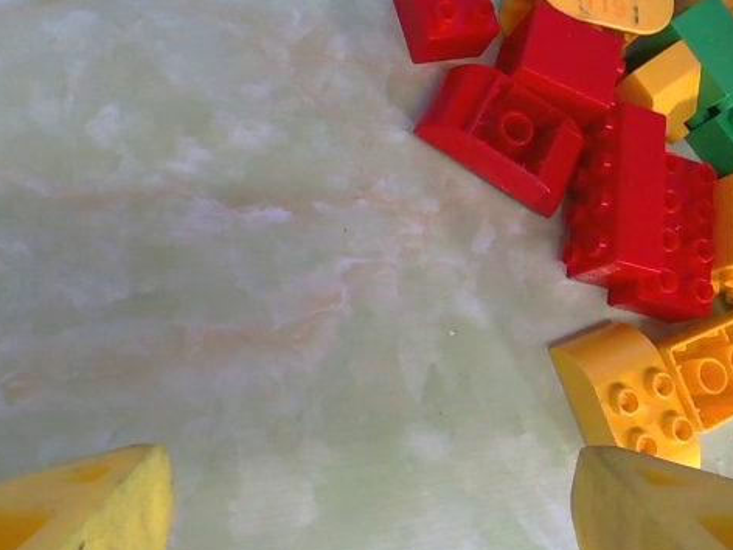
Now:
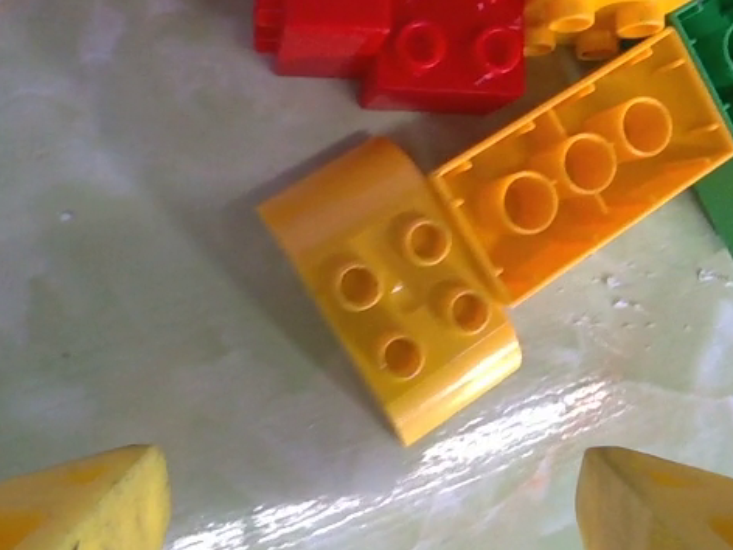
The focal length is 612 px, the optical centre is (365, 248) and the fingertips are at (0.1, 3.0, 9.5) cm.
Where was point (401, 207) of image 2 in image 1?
[649, 363]
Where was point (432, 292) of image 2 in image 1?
[661, 415]
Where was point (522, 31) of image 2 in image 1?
[712, 283]
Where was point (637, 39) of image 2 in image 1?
out of view
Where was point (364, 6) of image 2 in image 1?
[649, 258]
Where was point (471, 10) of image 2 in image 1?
[687, 267]
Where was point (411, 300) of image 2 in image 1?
[648, 417]
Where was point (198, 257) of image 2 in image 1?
[516, 370]
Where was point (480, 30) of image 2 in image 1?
[693, 278]
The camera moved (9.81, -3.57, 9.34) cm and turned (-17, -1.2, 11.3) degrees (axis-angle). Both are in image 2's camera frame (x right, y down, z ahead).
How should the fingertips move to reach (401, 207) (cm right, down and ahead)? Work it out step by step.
Same point in image 1: (649, 363)
Lens distortion: small
With the camera's turn undone = (649, 363) rotated by (17, 1.2, -11.3) degrees = (665, 121)
Parallax in x = 665 − 401 = 264 px
Pixels from centre = 665 − 365 = 300 px
Depth = (focal length × move right − pixels from centre × move ahead) ÷ parallax = (612 × 9.81 − 300 × 9.34) ÷ 264 = (6003.72 − 2802) ÷ 264 = 3201.72 ÷ 264 = 12.1 cm
Right of the camera = (x − centre x) × depth ÷ focal length = (401 − 365) × 12.1 ÷ 612 = 0.7 cm
Down from the camera = (y − centre y) × depth ÷ focal length = (207 − 248) × 12.1 ÷ 612 = -0.8 cm
Offset = (right, down, depth) − fingertips = (0.7, -0.8, 12.1) − (0.1, 3.0, 9.5) = (0.6, -3.8, 2.6) cm
Would the fingertips close on that exact spot? no
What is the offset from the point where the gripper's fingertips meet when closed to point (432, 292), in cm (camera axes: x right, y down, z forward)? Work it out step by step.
Same point in image 1: (661, 415)
Lens distortion: small
With the camera's turn undone = (661, 415) rotated by (17, 1.2, -11.3) degrees = (679, 170)
Parallax in x = 679 − 432 = 247 px
Pixels from centre = 679 − 365 = 314 px
Depth = (focal length × move right − pixels from centre × move ahead) ÷ parallax = (612 × 9.81 − 314 × 9.34) ÷ 247 = (6003.72 − 2932.76) ÷ 247 = 3070.96 ÷ 247 = 12.4 cm
Right of the camera = (x − centre x) × depth ÷ focal length = (432 − 365) × 12.4 ÷ 612 = 1.4 cm
Down from the camera = (y − centre y) × depth ÷ focal length = (292 − 248) × 12.4 ÷ 612 = 0.9 cm
Offset = (right, down, depth) − fingertips = (1.4, 0.9, 12.4) − (0.1, 3.0, 9.5) = (1.3, -2.1, 2.9) cm
Would the fingertips close on that exact spot? no
